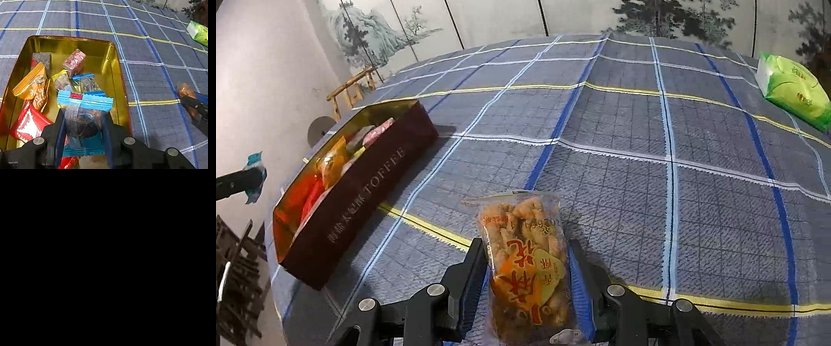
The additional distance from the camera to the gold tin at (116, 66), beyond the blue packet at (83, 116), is 16.0 cm.
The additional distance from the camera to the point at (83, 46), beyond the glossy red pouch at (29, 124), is 10.7 cm.
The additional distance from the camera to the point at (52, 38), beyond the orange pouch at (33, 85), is 6.1 cm.
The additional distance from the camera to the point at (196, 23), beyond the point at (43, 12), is 11.8 cm.
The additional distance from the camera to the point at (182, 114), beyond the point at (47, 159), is 22.0 cm.
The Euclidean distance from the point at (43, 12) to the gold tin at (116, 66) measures 31.8 cm.
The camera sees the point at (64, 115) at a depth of 9.9 cm.
